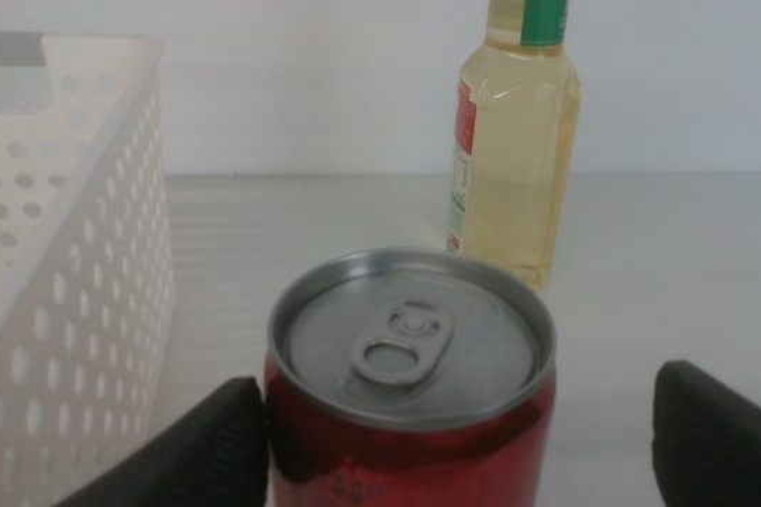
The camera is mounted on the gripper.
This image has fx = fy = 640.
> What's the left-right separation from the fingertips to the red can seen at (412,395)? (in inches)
0.4 to the left
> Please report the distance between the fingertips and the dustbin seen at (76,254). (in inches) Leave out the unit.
4.9
